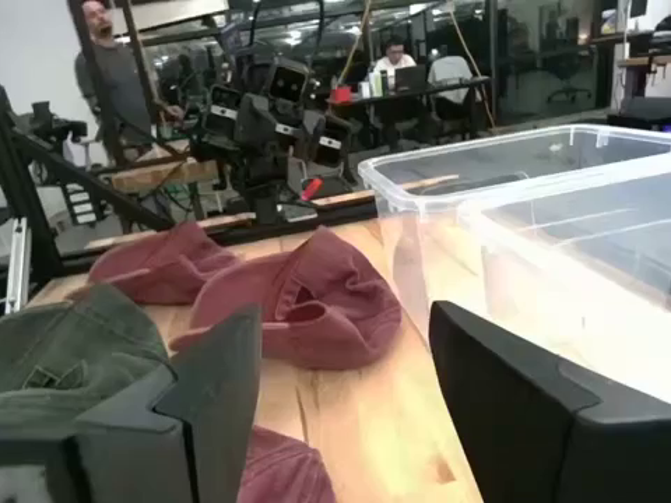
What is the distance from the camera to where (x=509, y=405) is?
0.07 metres

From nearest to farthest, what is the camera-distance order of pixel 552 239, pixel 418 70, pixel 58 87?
pixel 552 239 < pixel 58 87 < pixel 418 70

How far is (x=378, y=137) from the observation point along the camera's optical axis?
5.18 m

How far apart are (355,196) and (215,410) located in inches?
32.41

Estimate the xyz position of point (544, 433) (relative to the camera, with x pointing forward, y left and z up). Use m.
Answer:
(0.065, -0.029, -0.026)

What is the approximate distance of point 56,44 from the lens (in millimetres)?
3730

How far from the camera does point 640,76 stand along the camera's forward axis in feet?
12.64

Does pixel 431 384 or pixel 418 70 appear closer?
pixel 431 384

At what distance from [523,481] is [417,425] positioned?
284 mm

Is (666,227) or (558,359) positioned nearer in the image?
(558,359)

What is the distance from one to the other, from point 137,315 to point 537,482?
1.521 feet

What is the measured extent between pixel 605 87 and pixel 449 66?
1.67 meters

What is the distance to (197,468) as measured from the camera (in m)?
0.06

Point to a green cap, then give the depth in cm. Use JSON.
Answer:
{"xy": [62, 350], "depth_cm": 42.0}

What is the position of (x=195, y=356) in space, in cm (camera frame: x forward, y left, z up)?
(7.6, 2.4, -1.8)

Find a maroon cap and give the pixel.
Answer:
(285,301)

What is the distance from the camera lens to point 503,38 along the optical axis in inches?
196.61

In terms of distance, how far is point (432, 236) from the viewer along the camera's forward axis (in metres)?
0.33

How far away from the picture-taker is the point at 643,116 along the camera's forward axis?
3183mm
